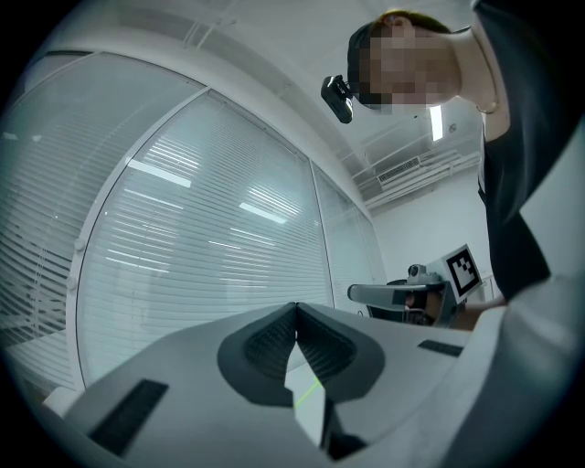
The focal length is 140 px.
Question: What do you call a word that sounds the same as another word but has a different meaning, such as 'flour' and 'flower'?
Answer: A word like that is called a homophone.

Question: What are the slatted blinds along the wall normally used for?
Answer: Blocking light and giving privacy

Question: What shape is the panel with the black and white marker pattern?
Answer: Square

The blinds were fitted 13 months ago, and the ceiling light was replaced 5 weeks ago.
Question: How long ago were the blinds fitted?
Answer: 13 months ago

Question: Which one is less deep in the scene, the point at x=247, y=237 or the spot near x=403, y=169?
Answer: the point at x=247, y=237

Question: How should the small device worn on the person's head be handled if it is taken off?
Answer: Hold it gently by its body or strap and avoid touching any lens.

